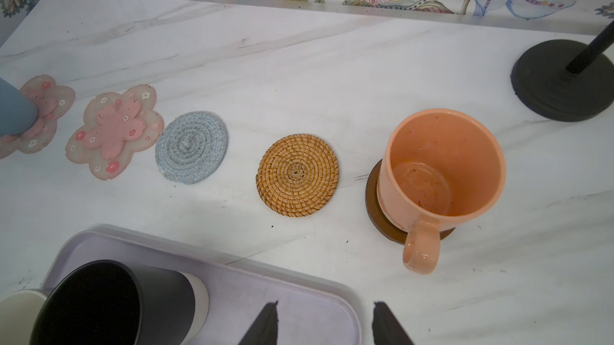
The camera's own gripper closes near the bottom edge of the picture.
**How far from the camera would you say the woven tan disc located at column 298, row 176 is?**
30.0cm

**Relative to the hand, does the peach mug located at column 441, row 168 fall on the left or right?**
right

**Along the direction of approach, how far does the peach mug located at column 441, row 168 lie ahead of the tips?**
17.4cm

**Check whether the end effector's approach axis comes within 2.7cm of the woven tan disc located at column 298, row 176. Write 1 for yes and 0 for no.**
0

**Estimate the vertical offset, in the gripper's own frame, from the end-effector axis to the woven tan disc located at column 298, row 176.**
down by 3.3cm

